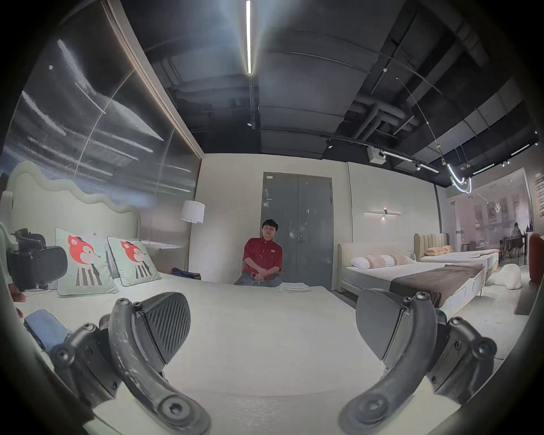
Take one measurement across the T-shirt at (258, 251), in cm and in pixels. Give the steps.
Actual size ≈ 48.1 cm
Endpoints: (244, 247), (282, 259)
Apparent size = √((282 - 244)² + (259 - 247)²) = 40 px
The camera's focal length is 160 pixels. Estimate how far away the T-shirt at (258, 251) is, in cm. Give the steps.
Distance = focal length · actual size / apparent size = 160 · 48.1 / 40 = 192.4 cm
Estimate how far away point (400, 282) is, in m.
1.240
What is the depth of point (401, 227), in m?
3.064
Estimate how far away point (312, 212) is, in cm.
310.6
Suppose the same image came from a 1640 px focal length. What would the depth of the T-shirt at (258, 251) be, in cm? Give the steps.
Distance = focal length · actual size / apparent size = 1640 · 48.1 / 40 = 1972.1 cm
